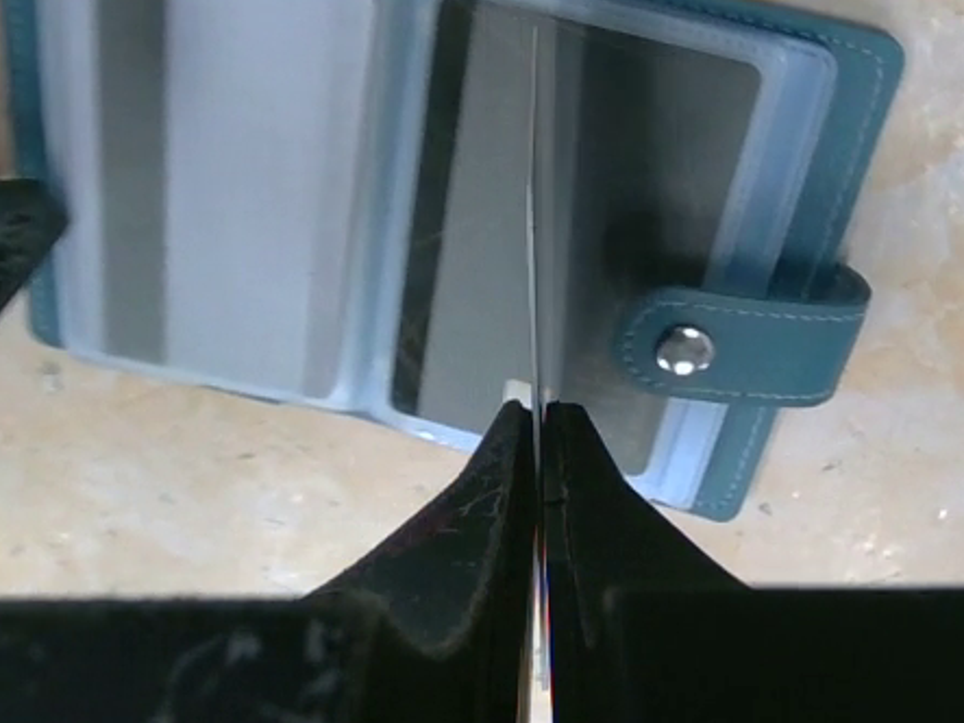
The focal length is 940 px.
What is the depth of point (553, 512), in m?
0.098
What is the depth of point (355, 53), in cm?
16.1
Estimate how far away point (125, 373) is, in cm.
21.3
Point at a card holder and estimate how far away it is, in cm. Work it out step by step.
Location: (312, 68)
Opposite edges: (12, 91), (864, 288)
Size in the image = √((864 - 12)² + (288 - 91)²) = 874 px
Real size ≈ 16.3 cm
Distance from the camera = focal length × real size / size in the image = 940 × 16.3 / 874 = 17.5 cm
